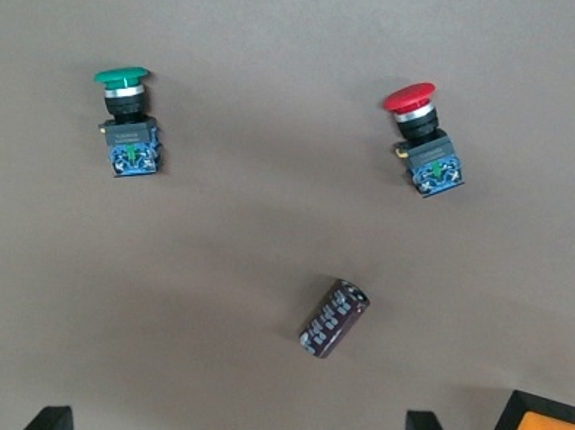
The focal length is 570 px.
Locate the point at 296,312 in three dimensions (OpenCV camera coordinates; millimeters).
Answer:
(8, 84, 484)

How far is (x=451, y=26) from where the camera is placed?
412 millimetres

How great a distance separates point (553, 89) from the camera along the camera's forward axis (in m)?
0.422

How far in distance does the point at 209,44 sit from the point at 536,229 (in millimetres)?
295

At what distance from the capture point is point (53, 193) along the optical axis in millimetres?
463

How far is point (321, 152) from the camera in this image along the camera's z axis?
444 mm

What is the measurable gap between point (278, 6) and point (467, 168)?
0.623ft

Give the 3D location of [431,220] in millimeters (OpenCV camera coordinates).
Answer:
(116, 5, 455)

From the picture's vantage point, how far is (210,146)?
446mm

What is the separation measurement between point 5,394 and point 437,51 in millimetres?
485

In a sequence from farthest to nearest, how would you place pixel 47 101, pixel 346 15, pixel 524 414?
pixel 524 414
pixel 47 101
pixel 346 15

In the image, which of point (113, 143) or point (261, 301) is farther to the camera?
point (261, 301)

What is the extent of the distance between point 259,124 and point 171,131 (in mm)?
69

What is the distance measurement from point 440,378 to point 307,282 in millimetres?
148

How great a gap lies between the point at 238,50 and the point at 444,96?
15.9cm

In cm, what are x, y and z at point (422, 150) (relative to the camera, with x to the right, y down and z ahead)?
(9.7, -4.6, 40.9)

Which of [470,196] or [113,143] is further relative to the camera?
[470,196]

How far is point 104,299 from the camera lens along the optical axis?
48.9cm

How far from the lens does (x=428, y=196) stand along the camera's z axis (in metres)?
0.425

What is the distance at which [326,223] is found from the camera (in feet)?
1.510

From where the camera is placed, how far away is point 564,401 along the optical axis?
1.631 ft

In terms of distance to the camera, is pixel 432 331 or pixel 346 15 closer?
pixel 346 15

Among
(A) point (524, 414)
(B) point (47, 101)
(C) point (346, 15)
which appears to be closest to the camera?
(C) point (346, 15)
